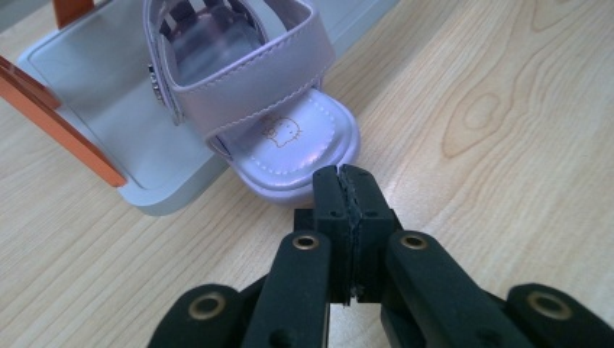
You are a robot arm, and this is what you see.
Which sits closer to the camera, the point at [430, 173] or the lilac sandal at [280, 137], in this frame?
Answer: lilac sandal at [280, 137]
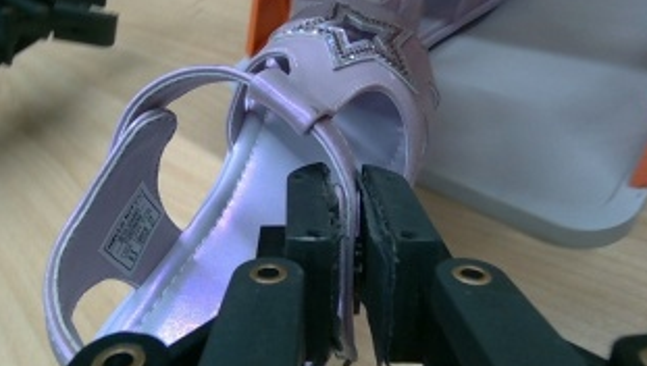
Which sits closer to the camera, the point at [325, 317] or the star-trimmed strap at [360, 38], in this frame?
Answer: point at [325, 317]
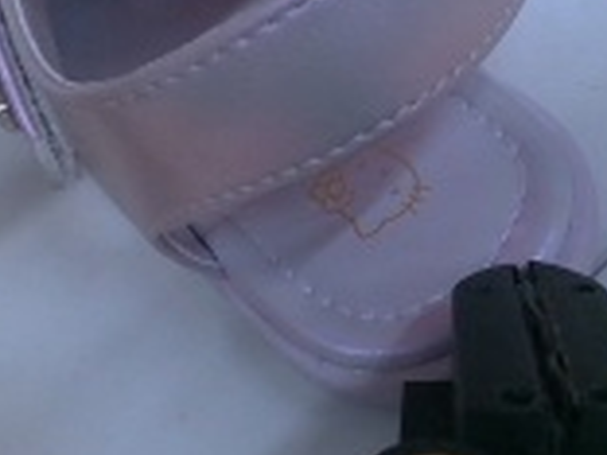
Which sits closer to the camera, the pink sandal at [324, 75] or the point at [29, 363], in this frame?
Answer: pink sandal at [324, 75]
